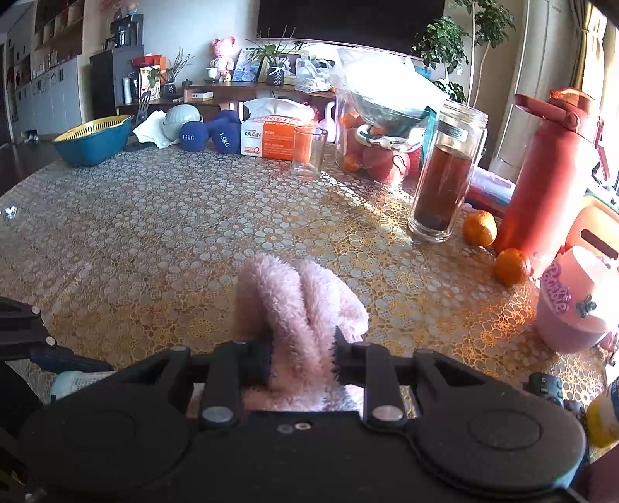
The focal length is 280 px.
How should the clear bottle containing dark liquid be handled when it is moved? Grip it firmly and keep it upright.
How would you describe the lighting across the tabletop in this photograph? The lighting is uneven, with bright light falling on the right side of the tabletop and dimmer areas elsewhere.
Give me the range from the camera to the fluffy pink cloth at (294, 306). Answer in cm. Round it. About 11cm.
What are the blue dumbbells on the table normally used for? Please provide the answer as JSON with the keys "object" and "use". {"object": "dumbbells", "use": "strength training and exercise"}
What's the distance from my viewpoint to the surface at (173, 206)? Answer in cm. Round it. The surface at (173, 206) sits about 35cm away.
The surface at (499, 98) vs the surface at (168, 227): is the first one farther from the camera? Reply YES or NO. YES
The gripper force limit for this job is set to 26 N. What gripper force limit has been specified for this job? 26 N
